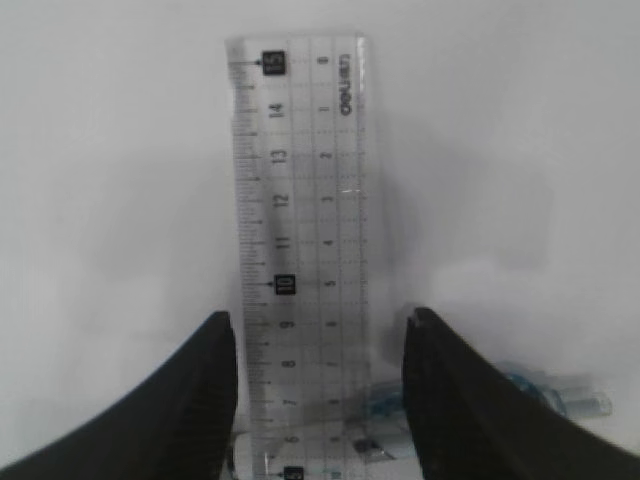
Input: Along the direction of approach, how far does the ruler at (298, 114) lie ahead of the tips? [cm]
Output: 1.1
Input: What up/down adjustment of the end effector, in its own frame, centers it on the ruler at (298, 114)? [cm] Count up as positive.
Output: 4.9
